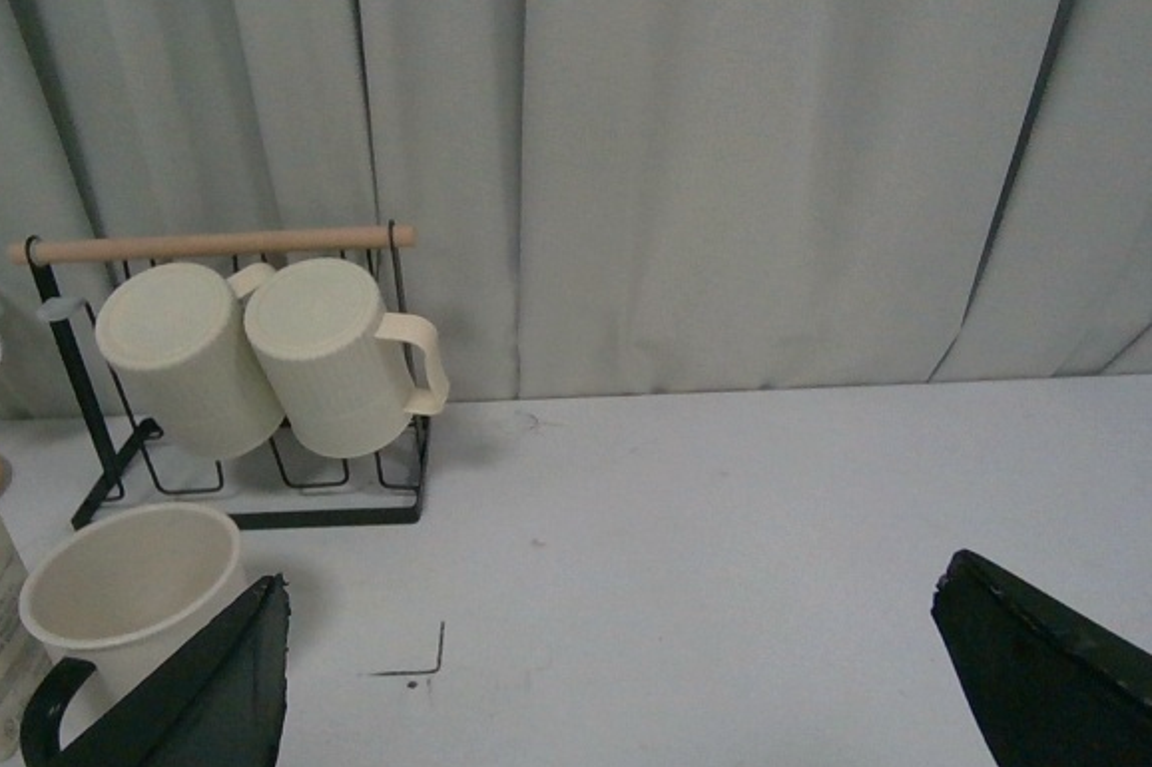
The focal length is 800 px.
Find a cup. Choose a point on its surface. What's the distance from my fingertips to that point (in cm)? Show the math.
Where the fingertips would meet: at (577, 580), depth ≈ 10.0 cm
Cup: at (126, 602), depth ≈ 40.4 cm
Forward = object depth − fingertip depth = 40.4 − 10.0 = 30.4 cm
Right of the fingertips ≈ -20.7 cm
Down from the fingertips ≈ 8.0 cm
Distance = √(forward² + right² + down²) = √(30.4² + (-20.7)² + 8.0²) = 37.6 cm
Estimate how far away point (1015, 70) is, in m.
0.49
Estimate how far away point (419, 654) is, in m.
0.43
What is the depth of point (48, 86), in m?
0.50
